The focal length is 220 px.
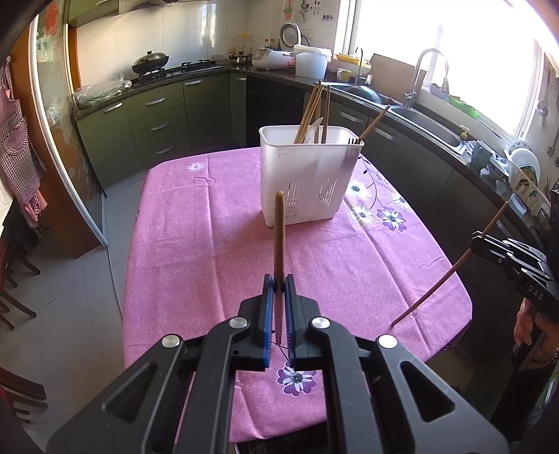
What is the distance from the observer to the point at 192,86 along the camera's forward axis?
130.6 cm

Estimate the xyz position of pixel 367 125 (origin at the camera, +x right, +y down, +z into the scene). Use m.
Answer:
(0.383, -0.441, 0.789)

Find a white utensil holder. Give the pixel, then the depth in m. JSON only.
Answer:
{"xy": [307, 182], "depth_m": 0.304}

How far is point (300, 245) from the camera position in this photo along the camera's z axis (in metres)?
0.348

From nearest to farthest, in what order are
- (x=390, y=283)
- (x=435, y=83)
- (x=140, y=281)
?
(x=140, y=281), (x=390, y=283), (x=435, y=83)

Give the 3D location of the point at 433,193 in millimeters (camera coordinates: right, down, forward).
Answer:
(601, -138, 666)

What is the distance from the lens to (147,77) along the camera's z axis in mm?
1175

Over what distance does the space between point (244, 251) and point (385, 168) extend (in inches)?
29.98

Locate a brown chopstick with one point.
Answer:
(279,237)

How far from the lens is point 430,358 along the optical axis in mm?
221

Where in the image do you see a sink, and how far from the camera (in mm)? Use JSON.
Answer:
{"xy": [429, 122], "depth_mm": 827}

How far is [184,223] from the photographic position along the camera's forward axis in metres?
0.362

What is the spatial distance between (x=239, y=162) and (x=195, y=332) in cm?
39.4

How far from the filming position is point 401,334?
251mm

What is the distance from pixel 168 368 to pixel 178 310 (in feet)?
0.790

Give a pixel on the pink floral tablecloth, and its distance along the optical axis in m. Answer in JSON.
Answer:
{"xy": [209, 244], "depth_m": 0.336}

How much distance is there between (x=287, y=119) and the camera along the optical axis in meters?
1.177

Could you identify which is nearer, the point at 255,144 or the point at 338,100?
the point at 338,100

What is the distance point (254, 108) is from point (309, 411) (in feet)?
5.373

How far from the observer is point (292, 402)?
193mm

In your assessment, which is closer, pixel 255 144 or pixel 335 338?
pixel 335 338

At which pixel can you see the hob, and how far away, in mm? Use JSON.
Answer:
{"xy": [198, 66], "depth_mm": 1386}
